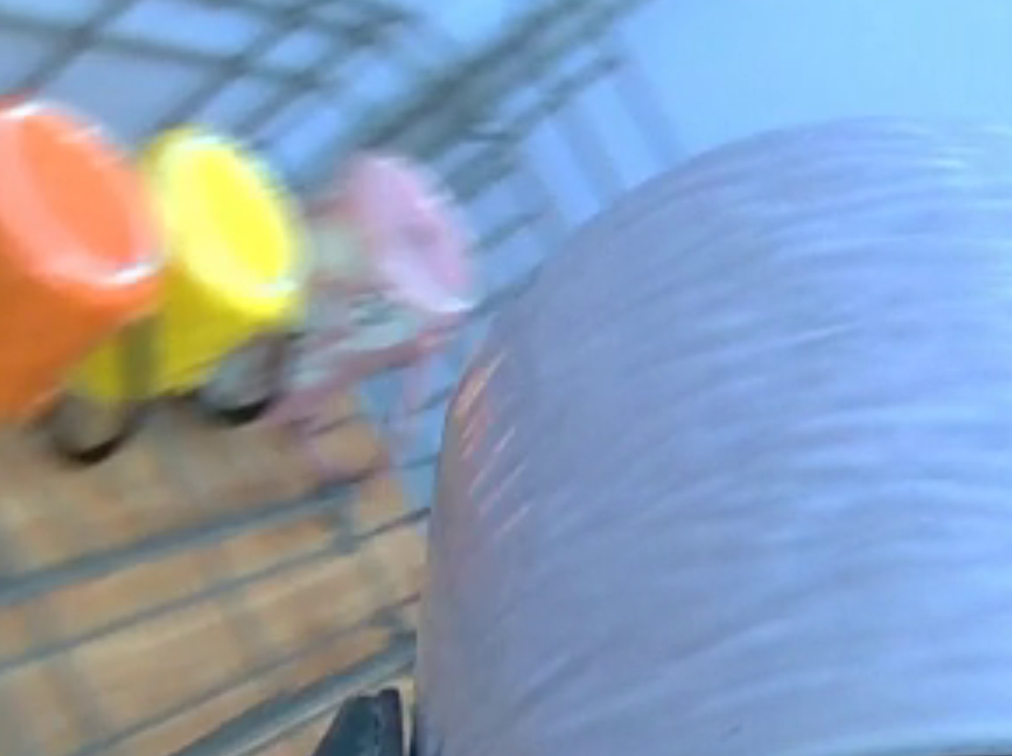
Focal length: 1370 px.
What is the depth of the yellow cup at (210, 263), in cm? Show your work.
Real span: about 10.2 cm
Edge pixels: (168, 390), (248, 151)
Apparent span = sqrt((248 - 168)^2 + (390 - 151)^2) = 252 px
Distance = focal length * real span / apparent span = 1370 * 10.2 / 252 = 55.5 cm
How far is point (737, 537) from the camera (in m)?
0.100
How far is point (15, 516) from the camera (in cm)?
55.7
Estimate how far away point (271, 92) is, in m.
0.707
